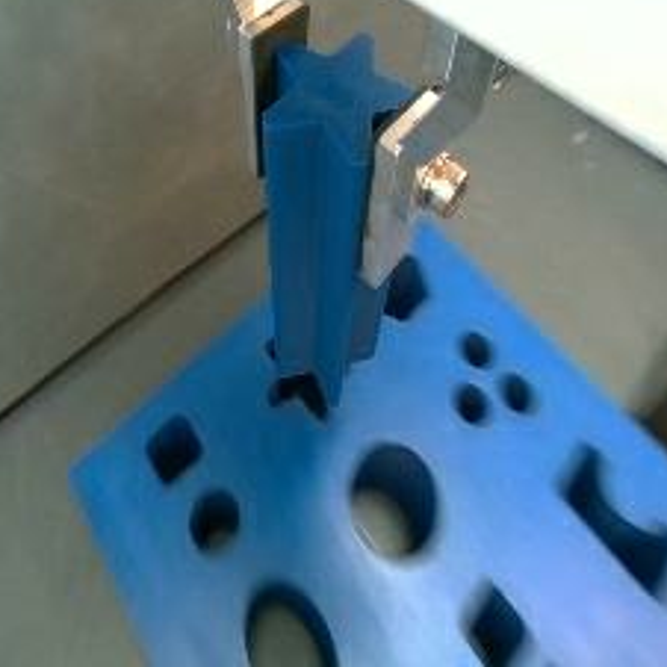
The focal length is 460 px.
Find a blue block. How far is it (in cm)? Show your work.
Position in the image: (544, 523)
Edge pixels: (101, 445), (653, 445)
Size in pixels = 653 - 101 = 552 px
True size: about 27.1 cm
Distance = focal length * true size / size in pixels = 460 * 27.1 / 552 = 22.6 cm
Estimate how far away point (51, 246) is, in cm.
27.7
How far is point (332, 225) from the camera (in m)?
0.128
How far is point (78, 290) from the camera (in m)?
0.287
